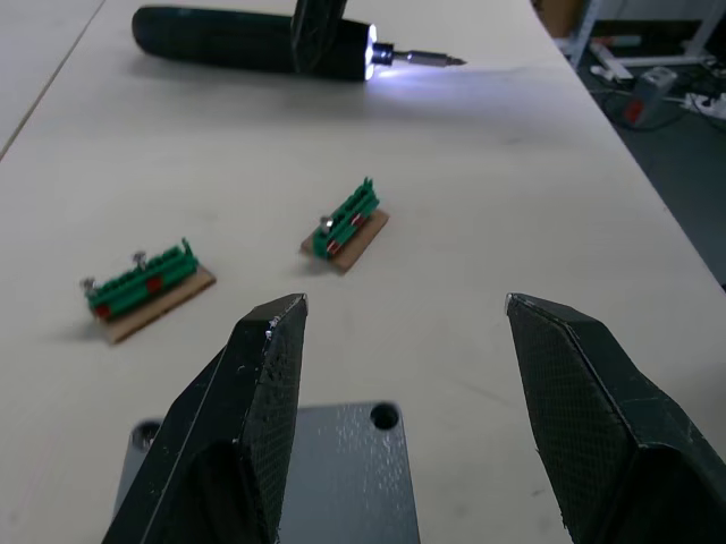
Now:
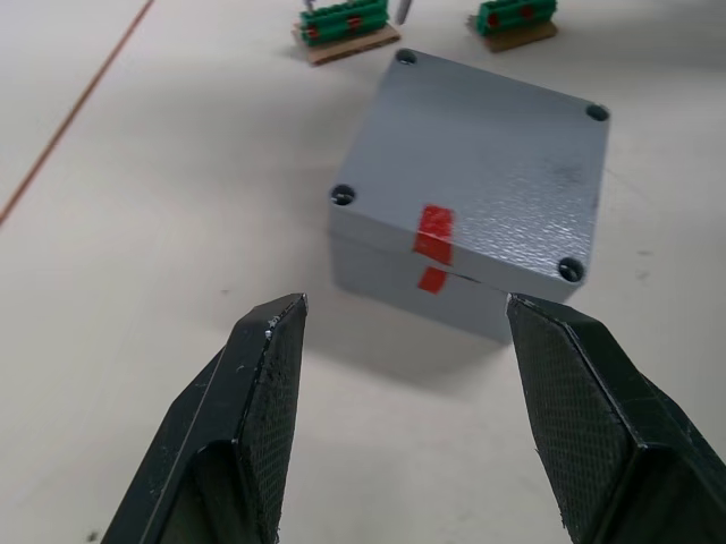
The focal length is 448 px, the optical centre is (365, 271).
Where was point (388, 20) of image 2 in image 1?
[198, 265]
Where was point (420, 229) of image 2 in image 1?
out of view
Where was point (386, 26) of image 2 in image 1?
[197, 270]
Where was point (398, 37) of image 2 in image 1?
[214, 280]
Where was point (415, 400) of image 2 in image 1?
out of view
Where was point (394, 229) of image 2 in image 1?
out of view
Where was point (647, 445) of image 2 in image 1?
on the gripper
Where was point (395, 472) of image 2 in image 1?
out of view
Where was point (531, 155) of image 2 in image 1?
[349, 524]
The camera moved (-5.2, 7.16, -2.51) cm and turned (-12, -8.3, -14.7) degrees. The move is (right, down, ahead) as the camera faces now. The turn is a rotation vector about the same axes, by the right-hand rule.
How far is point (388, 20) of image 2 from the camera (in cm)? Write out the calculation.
Same point in image 1: (198, 265)
Lens distortion: small
With the camera's turn undone = (198, 265) rotated by (12, 8.3, 14.7) degrees = (283, 138)
Disparity in y = 138 − 20 = 118 px
Pixels from centre = 138 − 271 = -133 px
Depth = (focal length × move down − pixels from centre × move ahead) / disparity = (448 × 7.16 − (-133) × (-2.51)) / 118 = (3207.68 − 333.83) / 118 = 2873.85 / 118 = 24.4 cm
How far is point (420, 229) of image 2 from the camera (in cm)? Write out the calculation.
Same point in image 1: out of view, so can't triangulate
Estimated depth ≈ 12.4 cm
